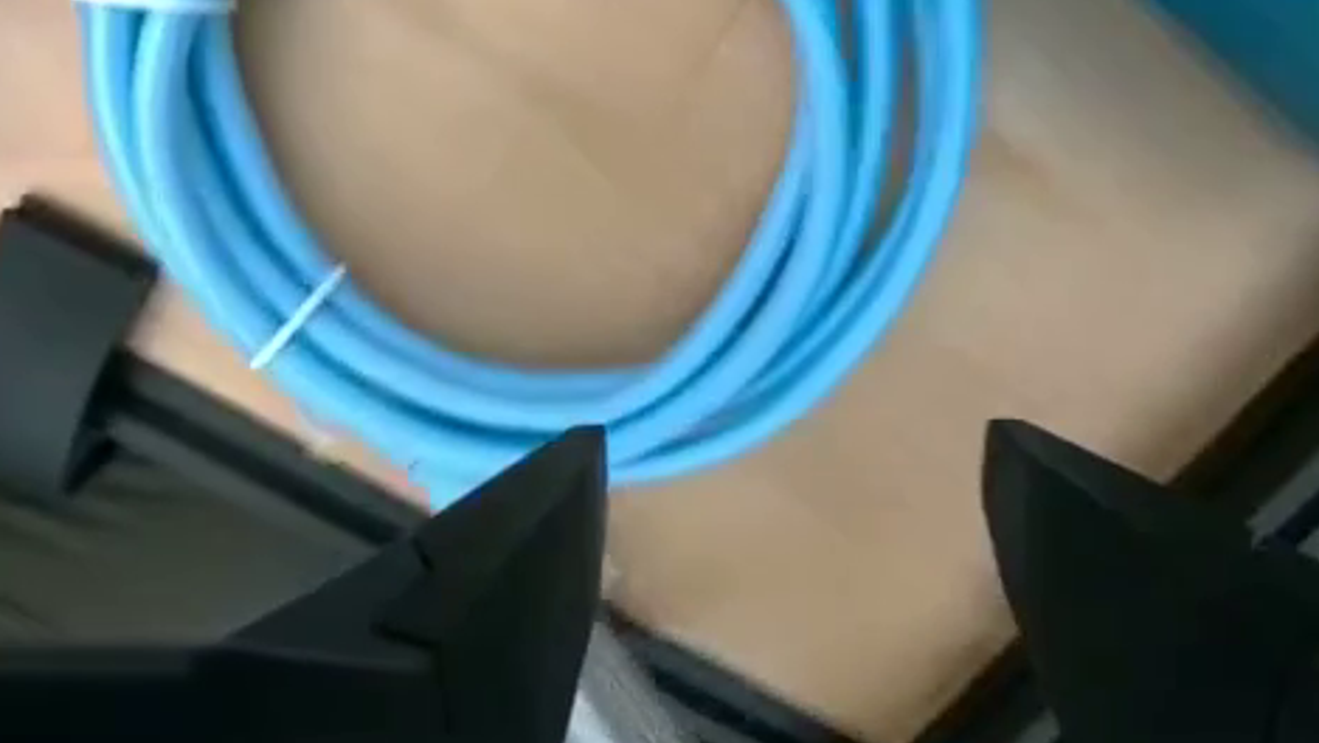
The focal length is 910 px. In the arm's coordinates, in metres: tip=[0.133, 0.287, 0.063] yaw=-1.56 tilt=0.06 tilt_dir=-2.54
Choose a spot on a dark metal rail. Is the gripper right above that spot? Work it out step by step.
Dark metal rail: at (223, 443)
Going straight down, the gripper lands at: (757, 277)
Offset right in the image ≈ -0.105 m
Offset up in the image ≈ -0.039 m
Image right, in the arm's axes = (cos(yaw), sin(yaw)) = (cos(-1.56), sin(-1.56)) = (0.011, -1.000)
Image up, in the arm's axes = (-sin(yaw), cos(yaw)) = (1.000, 0.011)
Move = offset right × image right + offset up × image up = -0.105 × (0.011, -1.000) + (-0.039) × (1.000, 0.011) = (-0.040, 0.105) m
Goal = tip + move = (0.133, 0.287) + (-0.040, 0.105) = (0.093, 0.392) m
Distance to move = √((-0.040)² + 0.105²) = 0.112 m
Lined up (within 0.02 m)? 0.112 ≥ 0.02, so no
